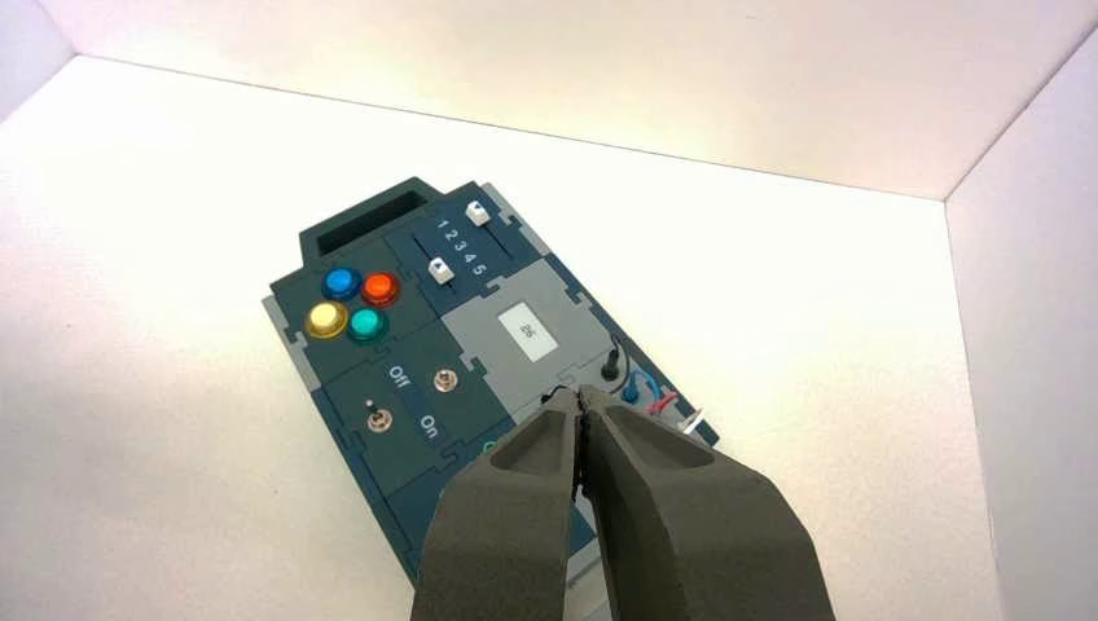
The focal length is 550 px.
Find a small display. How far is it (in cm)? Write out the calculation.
Location: (526, 331)
Endpoints: (509, 308), (546, 355)
Apparent size = sqrt((546 - 509)^2 + (355 - 308)^2) = 60 px
Physical size ≈ 4.9 cm
Distance = focal length * physical size / apparent size = 550 * 4.9 / 60 = 44.9 cm
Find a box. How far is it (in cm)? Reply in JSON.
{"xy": [497, 375], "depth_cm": 40.8}
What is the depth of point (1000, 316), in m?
0.473
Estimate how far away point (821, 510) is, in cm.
43.5
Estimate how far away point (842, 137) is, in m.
0.578
